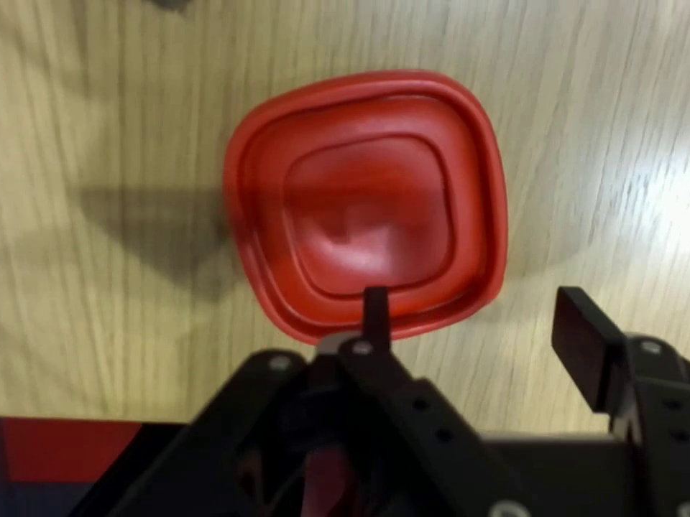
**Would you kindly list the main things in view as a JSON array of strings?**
["red rounded-square dish or lid", "wood-grain surface", "black gripper"]

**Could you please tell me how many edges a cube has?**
12 edges

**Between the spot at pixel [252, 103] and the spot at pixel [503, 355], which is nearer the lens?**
the spot at pixel [252, 103]

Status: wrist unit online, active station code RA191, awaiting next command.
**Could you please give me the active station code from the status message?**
RA191

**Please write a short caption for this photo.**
Gripper above a red square-shaped container

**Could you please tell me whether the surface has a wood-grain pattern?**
Yes, the surface has a light wood-grain pattern.

